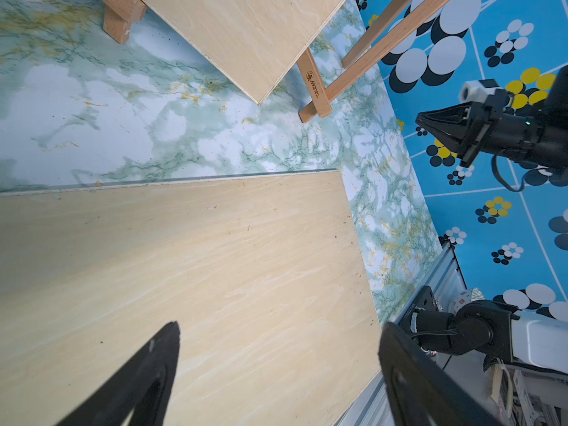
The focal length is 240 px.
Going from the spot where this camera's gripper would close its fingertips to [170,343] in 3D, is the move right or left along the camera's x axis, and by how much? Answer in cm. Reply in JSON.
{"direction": "left", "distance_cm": 3.9}

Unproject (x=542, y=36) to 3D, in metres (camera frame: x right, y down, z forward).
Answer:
(0.511, -0.329, 0.474)

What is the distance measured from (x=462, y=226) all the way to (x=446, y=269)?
0.119 metres

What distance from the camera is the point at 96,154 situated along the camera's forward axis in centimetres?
20.3

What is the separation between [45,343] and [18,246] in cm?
6.6

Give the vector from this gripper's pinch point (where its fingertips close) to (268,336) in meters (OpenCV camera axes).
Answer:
(-0.015, 0.083, 0.177)

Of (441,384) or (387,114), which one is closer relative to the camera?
(441,384)

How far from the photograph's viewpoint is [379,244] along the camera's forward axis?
0.468 meters

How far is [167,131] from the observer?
24.7cm

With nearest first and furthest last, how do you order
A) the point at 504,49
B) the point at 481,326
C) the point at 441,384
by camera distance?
the point at 441,384, the point at 481,326, the point at 504,49

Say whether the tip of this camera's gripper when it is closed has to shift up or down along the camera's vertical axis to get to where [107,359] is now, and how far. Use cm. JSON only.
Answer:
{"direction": "down", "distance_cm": 5.9}

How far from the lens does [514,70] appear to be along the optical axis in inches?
20.11

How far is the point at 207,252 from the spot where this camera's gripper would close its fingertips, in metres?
0.166

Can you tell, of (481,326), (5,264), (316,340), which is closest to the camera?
(5,264)

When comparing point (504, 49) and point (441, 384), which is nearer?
point (441, 384)

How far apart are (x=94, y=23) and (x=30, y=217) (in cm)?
18.4

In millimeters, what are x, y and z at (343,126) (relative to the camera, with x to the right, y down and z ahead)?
(115, -160, 466)

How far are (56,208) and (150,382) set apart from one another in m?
0.174

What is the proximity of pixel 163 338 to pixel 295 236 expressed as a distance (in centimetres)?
24.9

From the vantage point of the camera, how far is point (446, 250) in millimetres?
672

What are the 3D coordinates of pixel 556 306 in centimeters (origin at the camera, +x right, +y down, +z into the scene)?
(61.6, 19.8, 57.6)

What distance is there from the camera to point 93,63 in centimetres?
21.2

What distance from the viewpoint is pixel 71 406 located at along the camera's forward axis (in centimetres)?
16.7

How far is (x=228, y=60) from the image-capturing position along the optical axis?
0.234m

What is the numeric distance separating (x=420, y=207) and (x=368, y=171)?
0.229 m

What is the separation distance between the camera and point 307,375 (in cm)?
29.8
